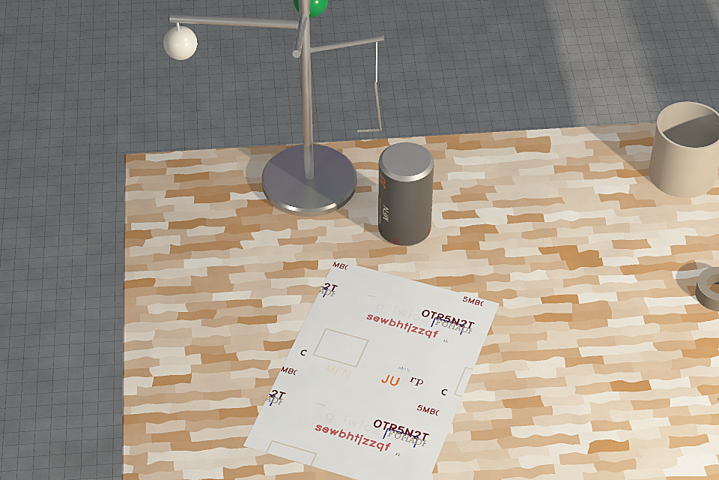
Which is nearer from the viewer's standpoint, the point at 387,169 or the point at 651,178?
the point at 387,169

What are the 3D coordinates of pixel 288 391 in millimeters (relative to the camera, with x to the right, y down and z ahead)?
(-81, 173, 2023)

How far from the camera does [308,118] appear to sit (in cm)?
215.6

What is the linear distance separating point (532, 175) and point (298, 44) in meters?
0.463

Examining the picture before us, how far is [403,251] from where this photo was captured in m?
2.170

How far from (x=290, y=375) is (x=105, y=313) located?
1.131 m

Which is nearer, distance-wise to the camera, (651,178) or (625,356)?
(625,356)

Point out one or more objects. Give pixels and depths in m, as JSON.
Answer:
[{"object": "can", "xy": [405, 193], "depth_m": 2.102}]

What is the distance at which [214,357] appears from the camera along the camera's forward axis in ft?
6.750

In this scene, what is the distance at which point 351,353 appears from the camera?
6.761 ft

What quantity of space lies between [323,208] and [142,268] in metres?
0.237

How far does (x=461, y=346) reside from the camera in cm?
206.7

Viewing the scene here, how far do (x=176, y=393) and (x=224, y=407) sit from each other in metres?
0.060

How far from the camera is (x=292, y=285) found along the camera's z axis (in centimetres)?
213.3

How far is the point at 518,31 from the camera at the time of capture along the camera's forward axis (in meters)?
3.618

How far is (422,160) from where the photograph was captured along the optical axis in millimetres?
2104

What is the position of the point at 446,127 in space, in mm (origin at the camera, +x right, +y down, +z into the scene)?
(170, -219, 3427)
